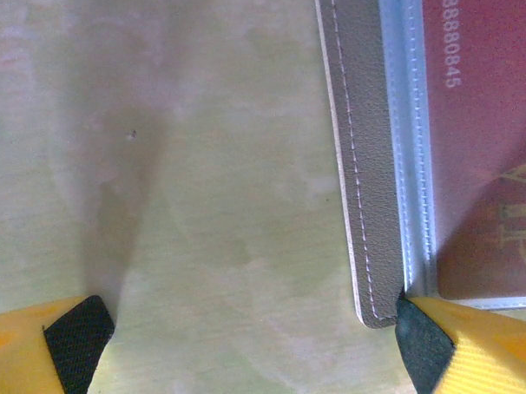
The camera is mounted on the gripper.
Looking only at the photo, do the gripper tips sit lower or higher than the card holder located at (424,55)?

The gripper tips are lower in the photo.

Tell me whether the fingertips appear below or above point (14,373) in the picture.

The fingertips appear above point (14,373) in the picture.

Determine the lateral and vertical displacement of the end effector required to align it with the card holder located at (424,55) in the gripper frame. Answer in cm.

It's 3.7 centimetres to the right and 6.1 centimetres up in the gripper's frame.

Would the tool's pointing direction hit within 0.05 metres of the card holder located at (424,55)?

no

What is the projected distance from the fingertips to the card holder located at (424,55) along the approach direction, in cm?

Something like 1.0 centimetres.

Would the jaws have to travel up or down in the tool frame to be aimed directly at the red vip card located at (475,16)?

You'd move up.

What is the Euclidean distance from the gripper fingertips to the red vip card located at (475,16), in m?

I estimate 0.084 metres.

